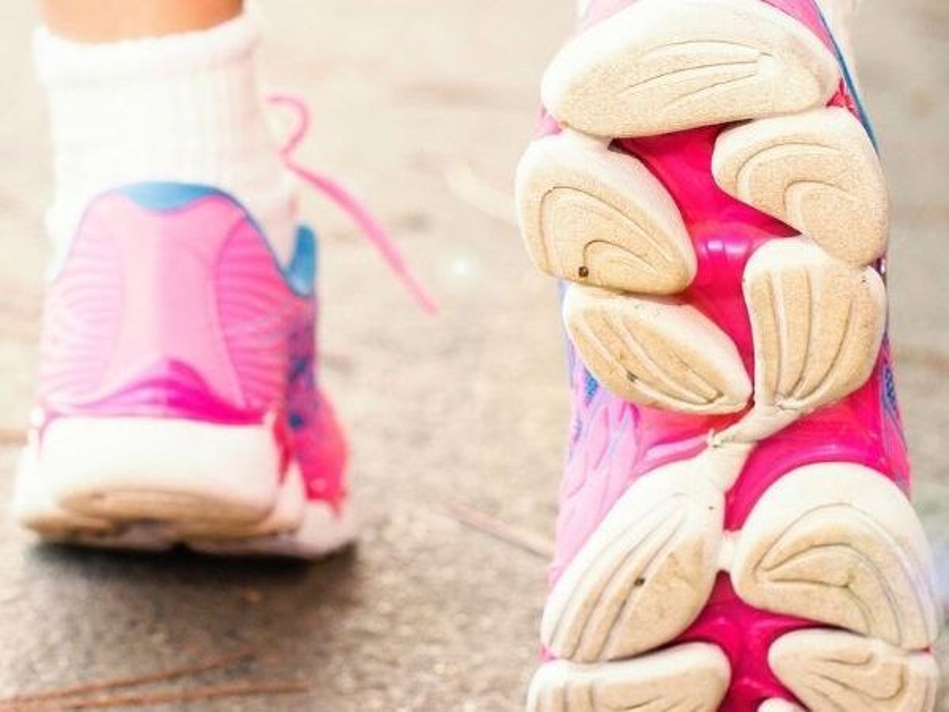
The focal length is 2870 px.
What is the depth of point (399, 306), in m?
1.131
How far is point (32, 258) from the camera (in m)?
1.179
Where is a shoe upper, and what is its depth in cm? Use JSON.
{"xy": [189, 325], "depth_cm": 83.8}
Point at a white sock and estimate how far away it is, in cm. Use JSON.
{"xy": [162, 121], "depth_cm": 86.0}
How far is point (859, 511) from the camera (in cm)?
70.6
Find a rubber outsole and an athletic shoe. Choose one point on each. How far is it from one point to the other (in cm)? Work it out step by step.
Rubber outsole: at (171, 499), depth: about 81.1 cm
Athletic shoe: at (189, 382), depth: about 82.9 cm
Gap in the image plane: about 3.3 cm
Depth gap = 82.9 - 81.1 = 1.8 cm
Distance = sqrt(gap in the image plane^2 + depth gap^2) = sqrt(3.3^2 + 1.8^2) = 3.8 cm
